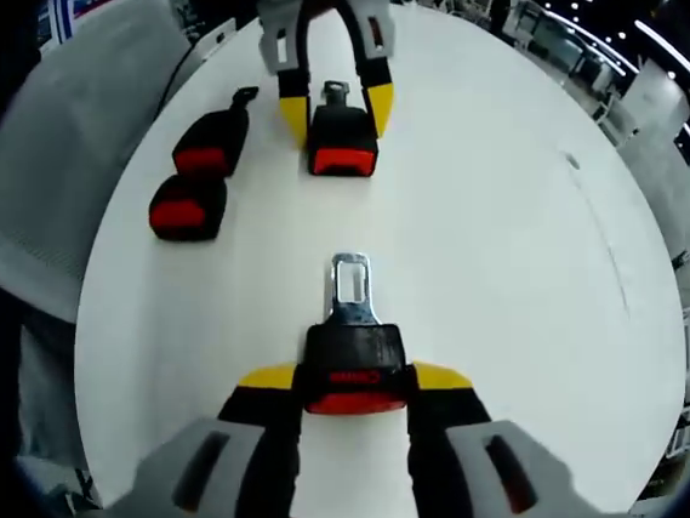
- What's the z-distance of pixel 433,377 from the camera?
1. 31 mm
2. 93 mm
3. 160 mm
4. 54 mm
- 2
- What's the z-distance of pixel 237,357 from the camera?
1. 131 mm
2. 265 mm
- 1
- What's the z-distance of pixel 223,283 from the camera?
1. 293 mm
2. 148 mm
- 2
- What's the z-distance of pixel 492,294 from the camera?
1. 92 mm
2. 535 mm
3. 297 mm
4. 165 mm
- 4
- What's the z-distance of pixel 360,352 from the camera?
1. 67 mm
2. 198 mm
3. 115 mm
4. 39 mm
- 3
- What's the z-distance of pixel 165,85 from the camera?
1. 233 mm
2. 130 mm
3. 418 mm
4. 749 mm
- 1
